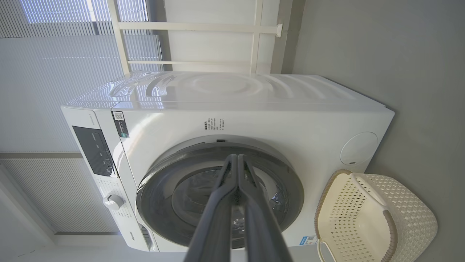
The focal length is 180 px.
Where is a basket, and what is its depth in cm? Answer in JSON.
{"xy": [376, 224], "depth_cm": 49.8}
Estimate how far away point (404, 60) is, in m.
0.402
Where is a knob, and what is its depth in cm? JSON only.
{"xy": [113, 202], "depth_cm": 49.7}
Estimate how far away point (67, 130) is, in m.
1.305
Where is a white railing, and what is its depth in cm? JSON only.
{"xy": [255, 28], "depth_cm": 97.8}
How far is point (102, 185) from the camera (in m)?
0.486
